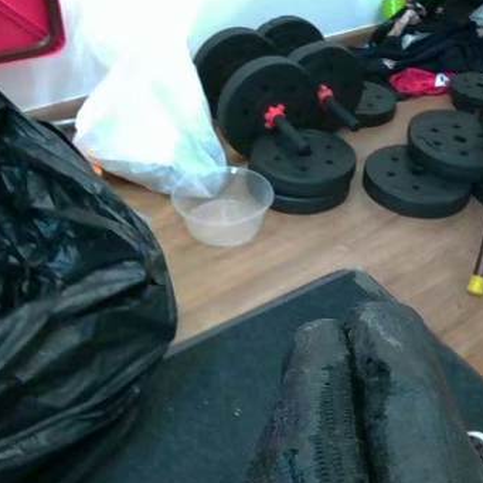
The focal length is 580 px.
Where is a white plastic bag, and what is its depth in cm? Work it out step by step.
Pixel: (145, 126)
Edges: (119, 61), (165, 192)
Apparent span = √((165 - 119)² + (192 - 61)²) = 139 px
True span ≈ 24.0 cm
Distance from the camera = focal length · true span / apparent span = 580 · 24.0 / 139 = 100.1 cm
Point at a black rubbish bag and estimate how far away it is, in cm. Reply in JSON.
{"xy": [70, 320], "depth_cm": 54.8}
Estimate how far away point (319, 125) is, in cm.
119.4
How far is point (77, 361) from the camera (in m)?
0.568
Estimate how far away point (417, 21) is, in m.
1.547
